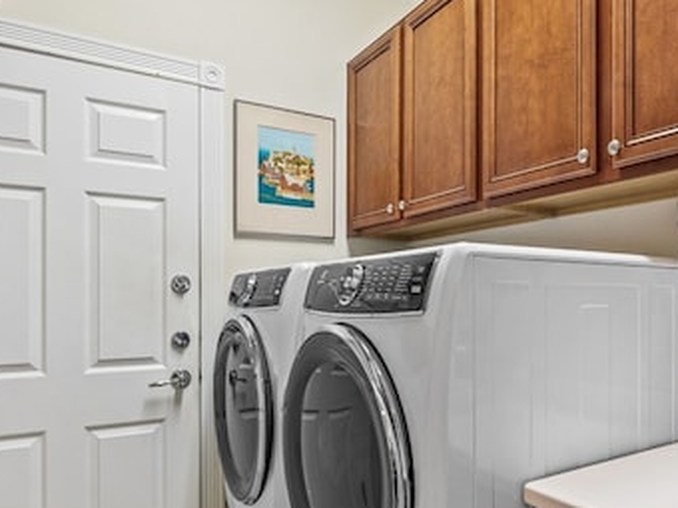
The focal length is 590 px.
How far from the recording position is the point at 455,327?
3.09 ft

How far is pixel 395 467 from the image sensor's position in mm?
1001

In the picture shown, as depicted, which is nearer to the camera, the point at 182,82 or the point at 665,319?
the point at 665,319

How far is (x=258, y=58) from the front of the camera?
2480 mm

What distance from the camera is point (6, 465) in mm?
2043

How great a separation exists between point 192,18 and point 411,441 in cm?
196

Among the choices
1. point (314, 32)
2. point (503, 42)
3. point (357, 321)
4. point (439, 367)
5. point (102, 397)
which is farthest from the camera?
point (314, 32)

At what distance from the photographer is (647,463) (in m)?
1.11

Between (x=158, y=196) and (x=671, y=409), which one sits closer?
(x=671, y=409)

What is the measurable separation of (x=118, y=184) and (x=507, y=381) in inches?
65.6

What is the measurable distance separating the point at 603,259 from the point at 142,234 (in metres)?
1.64

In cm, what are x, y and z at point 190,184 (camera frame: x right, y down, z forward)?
(-52, -25, 231)

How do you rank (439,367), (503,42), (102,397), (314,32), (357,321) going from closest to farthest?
1. (439,367)
2. (357,321)
3. (503,42)
4. (102,397)
5. (314,32)

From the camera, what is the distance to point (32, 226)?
2116mm

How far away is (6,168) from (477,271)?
67.6 inches

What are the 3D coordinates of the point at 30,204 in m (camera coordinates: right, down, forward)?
(-0.96, -0.15, 2.12)

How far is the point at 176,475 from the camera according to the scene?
2.22m

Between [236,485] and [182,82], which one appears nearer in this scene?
[236,485]

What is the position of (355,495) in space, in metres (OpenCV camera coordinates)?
(0.04, 0.49, 1.18)

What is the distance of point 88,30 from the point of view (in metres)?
2.25

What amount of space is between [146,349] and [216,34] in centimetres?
121

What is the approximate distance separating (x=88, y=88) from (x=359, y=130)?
0.96 metres

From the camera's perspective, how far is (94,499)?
2120mm
